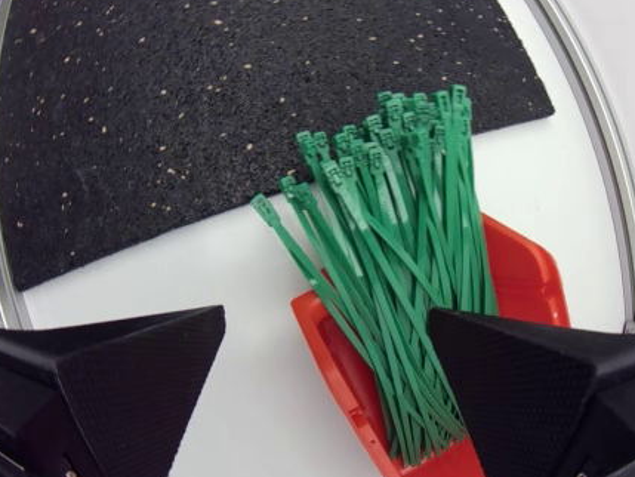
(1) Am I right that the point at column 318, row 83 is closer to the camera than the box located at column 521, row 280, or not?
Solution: No.
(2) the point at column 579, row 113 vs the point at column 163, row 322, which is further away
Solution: point at column 579, row 113
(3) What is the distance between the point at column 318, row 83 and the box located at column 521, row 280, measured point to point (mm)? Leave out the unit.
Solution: 215
